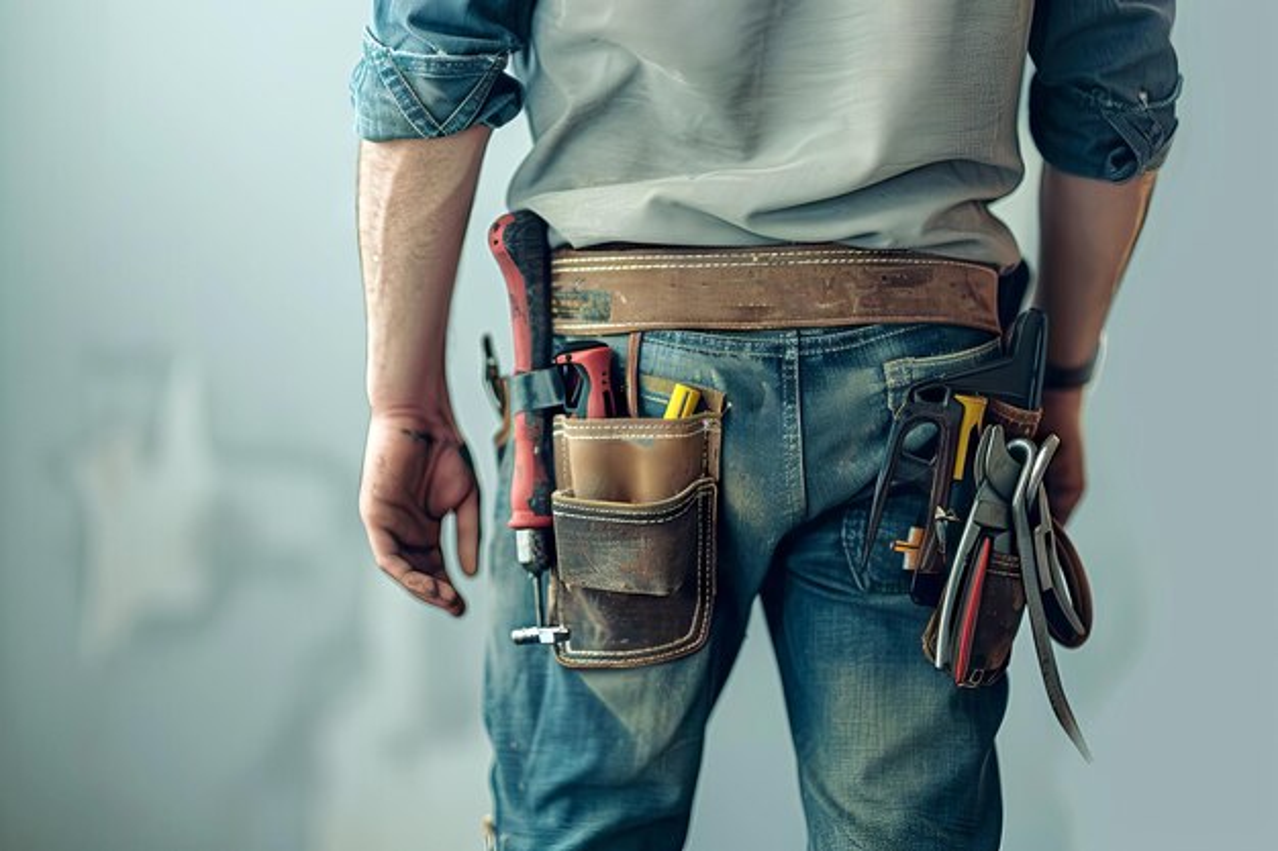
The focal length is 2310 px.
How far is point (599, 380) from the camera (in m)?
1.83
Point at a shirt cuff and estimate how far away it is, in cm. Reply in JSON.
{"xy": [429, 92], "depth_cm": 181.6}
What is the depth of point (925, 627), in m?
1.84
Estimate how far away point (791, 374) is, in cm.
179.2
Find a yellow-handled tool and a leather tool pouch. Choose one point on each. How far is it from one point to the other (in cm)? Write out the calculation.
Yellow-handled tool: pixel (966, 431), depth ≈ 182.1 cm
Leather tool pouch: pixel (1011, 584), depth ≈ 184.9 cm
Gap in the image plane ≈ 12.9 cm
Depth gap = 184.9 - 182.1 = 2.8 cm
Straight-line distance = √(gap in the image plane² + depth gap²) = √(12.9² + 2.8²) = 13.2 cm
